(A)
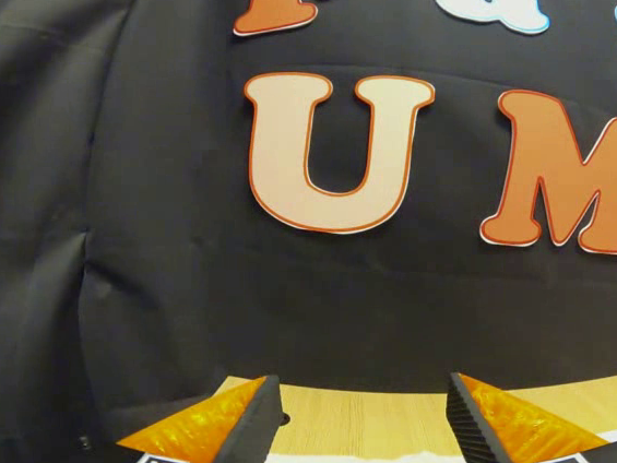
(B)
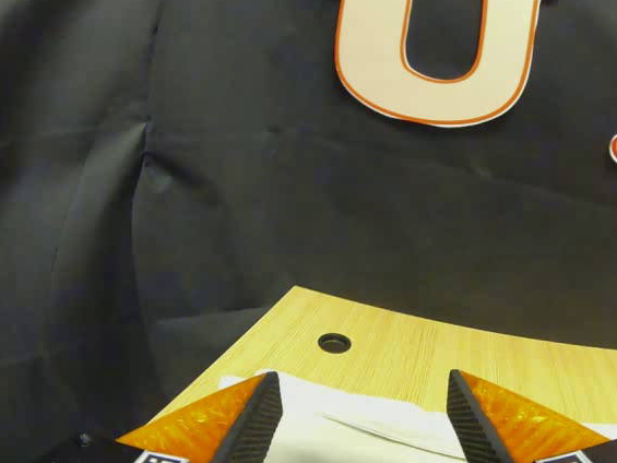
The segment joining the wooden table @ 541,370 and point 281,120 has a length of 66.9cm.
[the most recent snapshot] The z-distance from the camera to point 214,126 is 56.4cm.
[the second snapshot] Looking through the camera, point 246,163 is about 60.4cm away.
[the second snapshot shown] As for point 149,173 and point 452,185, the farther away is point 149,173.
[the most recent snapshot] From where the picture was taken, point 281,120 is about 58.1cm away.
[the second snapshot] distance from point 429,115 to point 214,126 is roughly 35.3cm
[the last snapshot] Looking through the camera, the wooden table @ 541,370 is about 45.0cm away.
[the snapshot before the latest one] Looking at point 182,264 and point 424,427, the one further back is point 182,264.
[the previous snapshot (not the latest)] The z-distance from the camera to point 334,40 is 55.9cm.
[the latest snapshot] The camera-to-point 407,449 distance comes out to 31.3cm.
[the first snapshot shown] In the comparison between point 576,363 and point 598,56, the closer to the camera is point 598,56.
